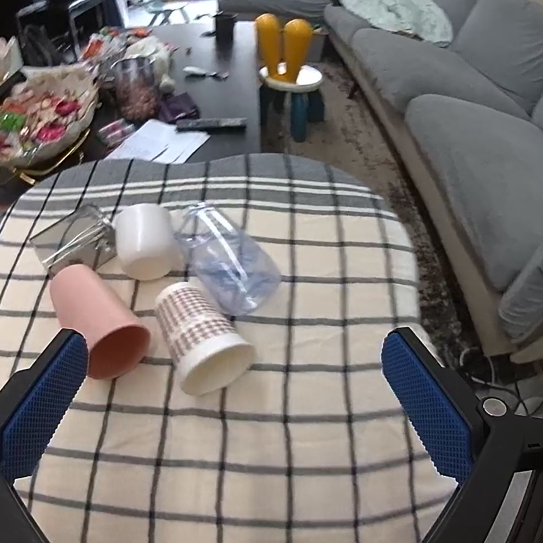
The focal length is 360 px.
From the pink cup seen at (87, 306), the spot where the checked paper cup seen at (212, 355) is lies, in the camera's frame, 117 millimetres right, 30 millimetres down and 30 millimetres back.
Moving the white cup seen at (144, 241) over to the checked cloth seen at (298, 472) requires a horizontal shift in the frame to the right.
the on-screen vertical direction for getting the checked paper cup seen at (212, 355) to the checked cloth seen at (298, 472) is down
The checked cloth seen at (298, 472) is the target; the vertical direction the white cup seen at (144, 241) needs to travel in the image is down.
